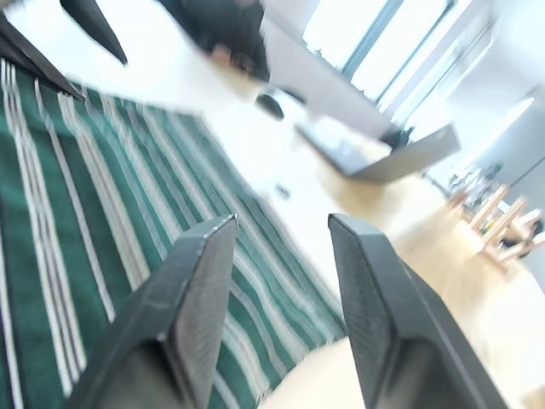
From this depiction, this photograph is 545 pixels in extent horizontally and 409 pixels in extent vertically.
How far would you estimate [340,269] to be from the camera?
86 mm

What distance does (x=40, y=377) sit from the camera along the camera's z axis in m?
0.107

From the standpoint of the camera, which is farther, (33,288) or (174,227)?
(174,227)

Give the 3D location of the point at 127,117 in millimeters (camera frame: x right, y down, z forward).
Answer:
(-173, -117, 303)

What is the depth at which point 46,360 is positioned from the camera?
0.367 ft

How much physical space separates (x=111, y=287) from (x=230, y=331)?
3.09 inches

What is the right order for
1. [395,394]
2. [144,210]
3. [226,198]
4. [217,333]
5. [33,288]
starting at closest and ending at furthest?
[395,394], [217,333], [33,288], [144,210], [226,198]

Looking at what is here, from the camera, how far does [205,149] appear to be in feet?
1.159

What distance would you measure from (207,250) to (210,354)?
3.0 centimetres

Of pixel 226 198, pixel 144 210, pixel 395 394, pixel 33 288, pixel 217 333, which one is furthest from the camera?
pixel 226 198

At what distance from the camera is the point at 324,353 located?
0.702ft

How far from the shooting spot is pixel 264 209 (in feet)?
1.071

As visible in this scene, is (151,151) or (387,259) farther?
(151,151)

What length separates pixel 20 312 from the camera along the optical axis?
11.8cm

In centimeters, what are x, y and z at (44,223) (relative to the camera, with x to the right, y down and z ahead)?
(-14.0, 0.4, 15.6)

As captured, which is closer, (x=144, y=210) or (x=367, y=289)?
(x=367, y=289)

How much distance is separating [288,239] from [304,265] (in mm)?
38

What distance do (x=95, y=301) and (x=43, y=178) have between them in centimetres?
10.3

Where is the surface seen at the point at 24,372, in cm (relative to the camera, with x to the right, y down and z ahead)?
(-10.4, 6.5, 10.4)

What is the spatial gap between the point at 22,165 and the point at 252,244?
7.25 inches

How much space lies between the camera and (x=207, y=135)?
0.388m

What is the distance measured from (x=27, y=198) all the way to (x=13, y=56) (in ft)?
0.303

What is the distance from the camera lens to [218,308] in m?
0.080
